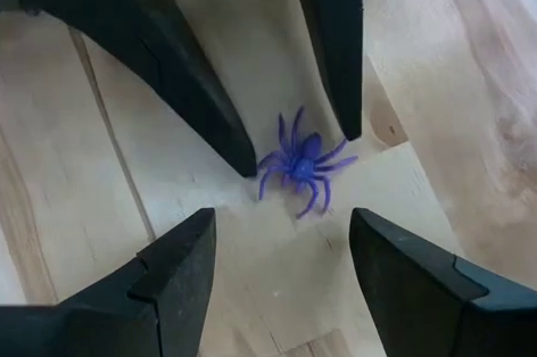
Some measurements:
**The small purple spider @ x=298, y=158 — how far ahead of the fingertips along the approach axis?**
1.4 cm

